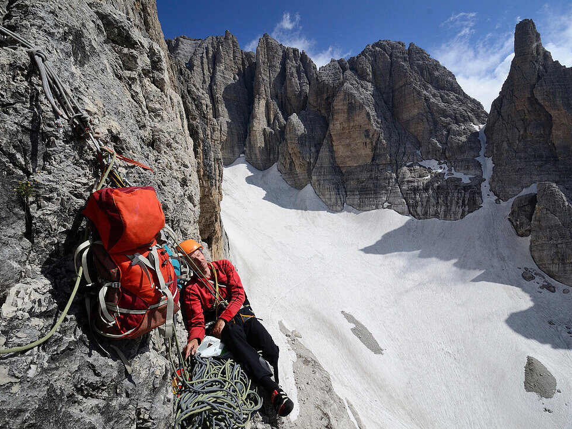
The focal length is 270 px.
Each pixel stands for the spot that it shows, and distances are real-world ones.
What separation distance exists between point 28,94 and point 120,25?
382cm

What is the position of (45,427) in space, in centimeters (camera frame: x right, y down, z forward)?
(-176, 156, 203)

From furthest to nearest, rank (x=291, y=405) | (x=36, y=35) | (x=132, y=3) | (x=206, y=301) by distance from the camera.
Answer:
(x=132, y=3)
(x=206, y=301)
(x=291, y=405)
(x=36, y=35)

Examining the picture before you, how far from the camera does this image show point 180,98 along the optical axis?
924 centimetres

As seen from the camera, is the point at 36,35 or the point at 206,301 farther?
the point at 206,301

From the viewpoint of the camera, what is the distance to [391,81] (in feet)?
136

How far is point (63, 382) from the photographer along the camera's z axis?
2248 millimetres

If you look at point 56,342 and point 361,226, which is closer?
point 56,342

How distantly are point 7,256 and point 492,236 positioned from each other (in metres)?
34.6

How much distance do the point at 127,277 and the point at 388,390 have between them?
1741 cm

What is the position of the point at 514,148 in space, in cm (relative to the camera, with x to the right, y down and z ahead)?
(2686, -783, 3092)

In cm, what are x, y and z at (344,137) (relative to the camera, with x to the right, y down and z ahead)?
(848, -1115, 3870)

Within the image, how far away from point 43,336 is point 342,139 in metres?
39.8

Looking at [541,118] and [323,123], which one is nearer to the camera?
[541,118]

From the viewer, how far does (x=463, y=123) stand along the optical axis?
120ft

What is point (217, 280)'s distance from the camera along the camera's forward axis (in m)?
4.79

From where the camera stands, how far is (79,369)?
7.80 feet

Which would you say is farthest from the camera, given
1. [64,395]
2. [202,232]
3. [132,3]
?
[202,232]

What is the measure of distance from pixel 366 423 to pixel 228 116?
45.4 meters

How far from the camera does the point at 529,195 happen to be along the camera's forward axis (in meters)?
26.9

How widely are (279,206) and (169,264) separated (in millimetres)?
34456

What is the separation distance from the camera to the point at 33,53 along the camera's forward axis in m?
2.65

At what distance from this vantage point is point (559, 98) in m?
28.4
